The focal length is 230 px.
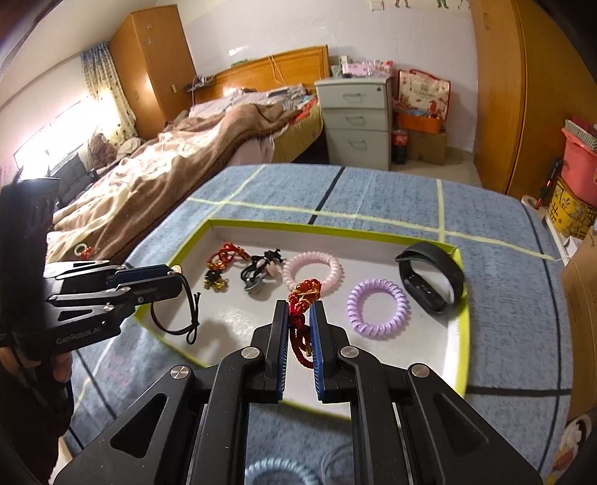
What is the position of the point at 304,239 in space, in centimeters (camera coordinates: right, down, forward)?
(0.7, -1.1, 23.1)

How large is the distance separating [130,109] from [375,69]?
2.512 metres

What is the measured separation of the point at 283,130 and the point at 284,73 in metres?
0.841

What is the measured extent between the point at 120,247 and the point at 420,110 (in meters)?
1.637

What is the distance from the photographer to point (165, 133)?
4.737 feet

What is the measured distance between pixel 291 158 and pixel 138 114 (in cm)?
212.8

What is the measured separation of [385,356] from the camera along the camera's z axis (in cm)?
15.0

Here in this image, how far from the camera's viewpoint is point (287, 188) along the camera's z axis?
13.43 inches

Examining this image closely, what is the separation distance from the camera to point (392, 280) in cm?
19.5

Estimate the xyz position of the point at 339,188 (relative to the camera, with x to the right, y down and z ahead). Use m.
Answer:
(0.060, -0.088, 0.313)

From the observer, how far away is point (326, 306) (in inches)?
7.52

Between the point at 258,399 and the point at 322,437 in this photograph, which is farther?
the point at 322,437

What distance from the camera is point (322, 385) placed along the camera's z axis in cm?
6.4

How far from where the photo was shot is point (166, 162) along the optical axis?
2.881 ft

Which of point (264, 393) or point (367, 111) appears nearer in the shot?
point (264, 393)

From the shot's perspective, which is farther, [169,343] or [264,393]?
[169,343]

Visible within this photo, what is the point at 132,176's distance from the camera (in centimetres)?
88.5

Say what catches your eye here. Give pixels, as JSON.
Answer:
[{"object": "bed", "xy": [194, 149]}, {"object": "red bracelet", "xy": [303, 299]}]
